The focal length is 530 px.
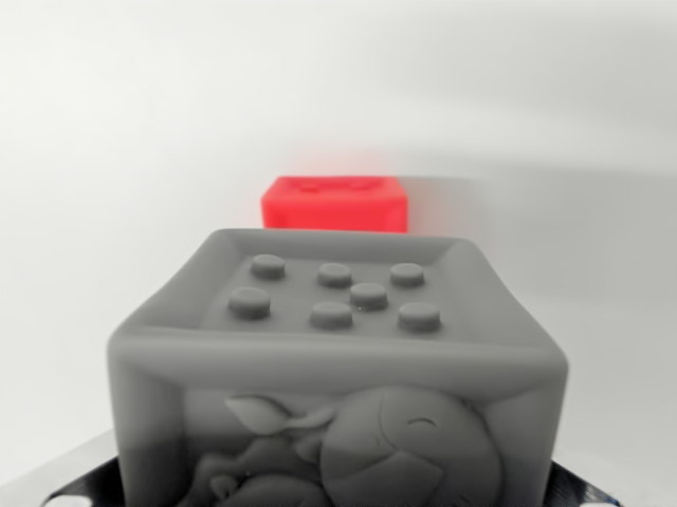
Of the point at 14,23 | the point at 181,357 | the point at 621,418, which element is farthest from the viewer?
the point at 621,418

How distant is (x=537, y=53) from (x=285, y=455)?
0.691 feet

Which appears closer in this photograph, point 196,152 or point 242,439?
point 242,439

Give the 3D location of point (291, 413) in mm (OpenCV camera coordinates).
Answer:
(-7, 21, 71)

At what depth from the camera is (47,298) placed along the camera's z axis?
259 millimetres

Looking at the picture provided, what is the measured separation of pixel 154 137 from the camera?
9.34 inches

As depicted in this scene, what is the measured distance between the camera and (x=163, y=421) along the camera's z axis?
0.071 m

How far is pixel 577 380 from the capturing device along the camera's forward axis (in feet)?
0.888

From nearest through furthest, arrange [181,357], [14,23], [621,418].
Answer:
[181,357] → [14,23] → [621,418]

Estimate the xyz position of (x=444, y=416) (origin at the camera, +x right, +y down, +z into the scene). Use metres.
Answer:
(0.013, 0.021, 0.069)

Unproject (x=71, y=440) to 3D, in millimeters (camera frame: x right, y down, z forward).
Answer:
(-143, 97, 282)

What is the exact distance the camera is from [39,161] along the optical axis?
9.45 inches

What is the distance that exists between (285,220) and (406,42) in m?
0.096

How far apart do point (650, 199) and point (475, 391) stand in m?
0.216

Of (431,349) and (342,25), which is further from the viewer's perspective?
(342,25)

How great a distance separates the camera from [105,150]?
23.9 cm

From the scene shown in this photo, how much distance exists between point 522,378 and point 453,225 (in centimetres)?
18.3

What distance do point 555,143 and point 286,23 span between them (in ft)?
0.417

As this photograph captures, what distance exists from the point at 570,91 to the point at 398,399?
0.675ft

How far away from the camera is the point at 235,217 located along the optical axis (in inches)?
9.74

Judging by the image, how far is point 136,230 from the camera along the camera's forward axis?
24.9 cm

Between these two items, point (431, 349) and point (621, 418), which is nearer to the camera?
point (431, 349)

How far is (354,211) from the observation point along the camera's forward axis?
19.4 cm
